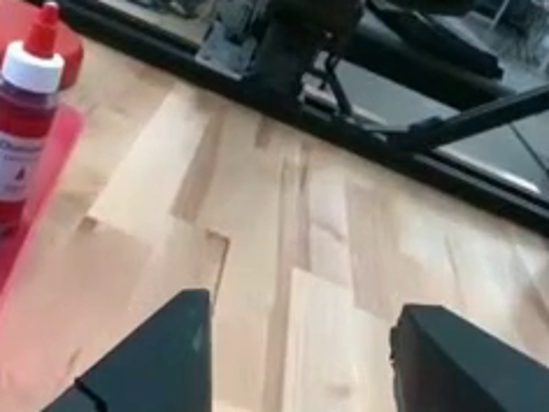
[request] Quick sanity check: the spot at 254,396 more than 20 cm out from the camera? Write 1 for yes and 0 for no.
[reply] 1
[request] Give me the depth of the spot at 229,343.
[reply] 30.6 cm
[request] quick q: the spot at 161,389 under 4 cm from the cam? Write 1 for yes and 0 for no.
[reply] 0
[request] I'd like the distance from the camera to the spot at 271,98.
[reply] 52.3 cm
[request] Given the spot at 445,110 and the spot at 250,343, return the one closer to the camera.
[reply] the spot at 250,343
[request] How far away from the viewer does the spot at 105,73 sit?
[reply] 45.3 cm
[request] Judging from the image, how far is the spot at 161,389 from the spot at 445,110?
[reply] 61.2 cm
